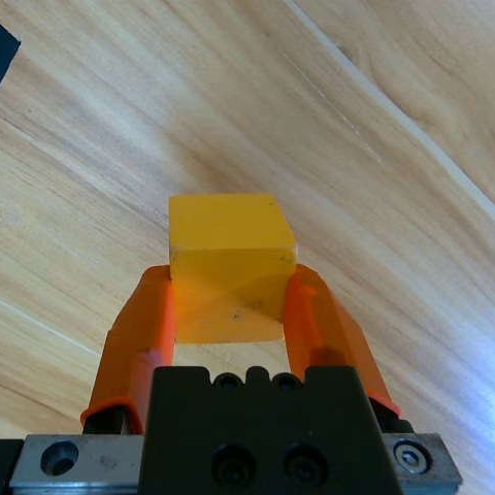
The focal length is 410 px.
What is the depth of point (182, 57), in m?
0.182
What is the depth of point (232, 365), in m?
0.267
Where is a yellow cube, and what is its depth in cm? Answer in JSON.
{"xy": [233, 242], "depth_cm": 12.8}
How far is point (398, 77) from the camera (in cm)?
19.1
